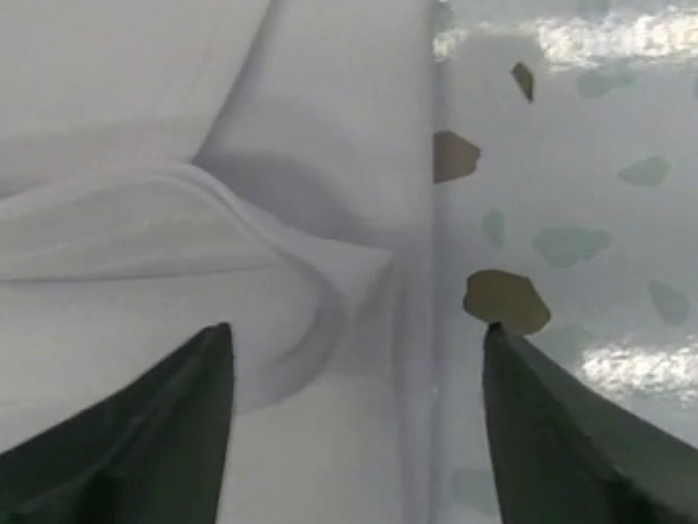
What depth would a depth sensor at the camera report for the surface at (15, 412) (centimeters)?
19.8 cm
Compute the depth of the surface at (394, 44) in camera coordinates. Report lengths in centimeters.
18.5 cm
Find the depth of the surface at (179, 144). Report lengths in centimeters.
19.7 cm
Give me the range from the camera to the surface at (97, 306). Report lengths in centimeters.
18.5 cm
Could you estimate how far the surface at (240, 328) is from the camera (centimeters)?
18.4 cm
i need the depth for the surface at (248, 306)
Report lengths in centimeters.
18.4 cm
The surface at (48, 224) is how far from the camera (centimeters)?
17.7 cm
